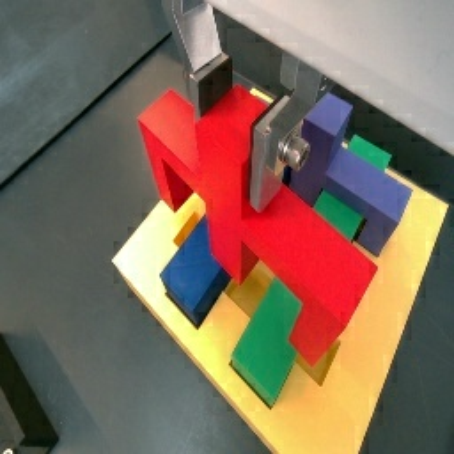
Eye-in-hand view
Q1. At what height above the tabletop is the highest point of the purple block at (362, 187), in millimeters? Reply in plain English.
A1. It reaches 97 mm.

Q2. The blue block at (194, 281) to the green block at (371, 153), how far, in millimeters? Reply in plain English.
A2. About 188 mm.

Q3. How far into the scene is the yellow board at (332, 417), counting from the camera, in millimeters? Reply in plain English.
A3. Maybe 199 mm.

